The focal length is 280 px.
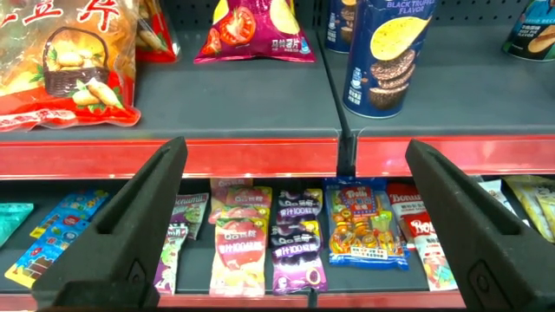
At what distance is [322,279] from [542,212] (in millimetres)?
570

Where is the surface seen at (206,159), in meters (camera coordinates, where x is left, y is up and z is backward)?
(0.069, 0.003, -0.281)

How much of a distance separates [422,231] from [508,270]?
627mm

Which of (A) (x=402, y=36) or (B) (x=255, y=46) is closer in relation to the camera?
(A) (x=402, y=36)

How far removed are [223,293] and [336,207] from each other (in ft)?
1.02

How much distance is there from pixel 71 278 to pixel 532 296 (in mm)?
102

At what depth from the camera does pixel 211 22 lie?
490 mm

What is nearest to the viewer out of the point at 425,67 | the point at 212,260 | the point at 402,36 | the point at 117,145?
the point at 402,36

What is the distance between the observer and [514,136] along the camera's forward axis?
0.871 feet

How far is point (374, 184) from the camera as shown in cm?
72.4

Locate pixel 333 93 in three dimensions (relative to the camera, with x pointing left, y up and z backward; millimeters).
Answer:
(-71, 85, -348)

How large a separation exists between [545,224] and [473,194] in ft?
2.70

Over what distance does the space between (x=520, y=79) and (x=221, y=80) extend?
372mm

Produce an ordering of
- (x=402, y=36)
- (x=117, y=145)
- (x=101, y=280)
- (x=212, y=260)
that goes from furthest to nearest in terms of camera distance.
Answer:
(x=212, y=260)
(x=117, y=145)
(x=402, y=36)
(x=101, y=280)

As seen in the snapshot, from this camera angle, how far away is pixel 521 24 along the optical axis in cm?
38.5

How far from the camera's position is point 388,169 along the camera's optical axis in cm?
27.5

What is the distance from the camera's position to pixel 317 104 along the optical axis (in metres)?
0.31

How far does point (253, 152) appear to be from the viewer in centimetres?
27.7

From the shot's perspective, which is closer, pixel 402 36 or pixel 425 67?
pixel 402 36

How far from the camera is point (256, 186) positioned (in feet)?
2.49

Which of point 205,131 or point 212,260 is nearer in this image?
point 205,131

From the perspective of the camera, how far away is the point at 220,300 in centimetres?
57.4

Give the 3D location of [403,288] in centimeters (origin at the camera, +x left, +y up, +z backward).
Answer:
(-26.1, -25.8, -57.7)
